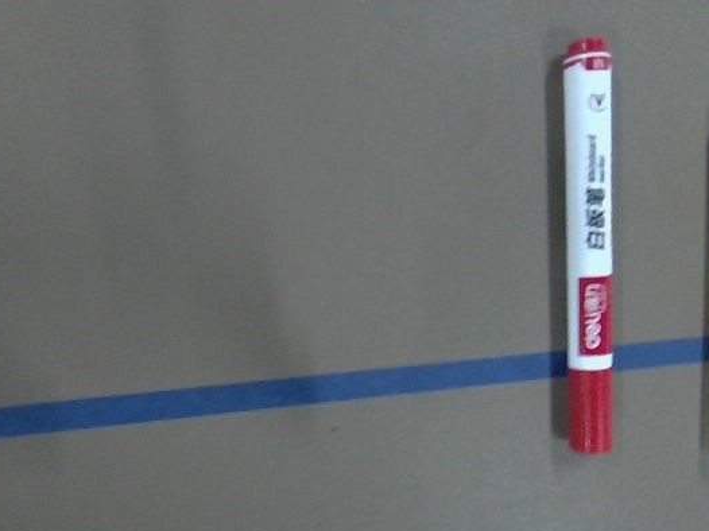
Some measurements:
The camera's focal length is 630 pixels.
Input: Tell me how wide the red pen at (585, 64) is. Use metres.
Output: 0.015 metres.
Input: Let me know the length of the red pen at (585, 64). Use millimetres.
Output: 145 millimetres.
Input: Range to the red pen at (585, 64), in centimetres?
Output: 20.9 centimetres.
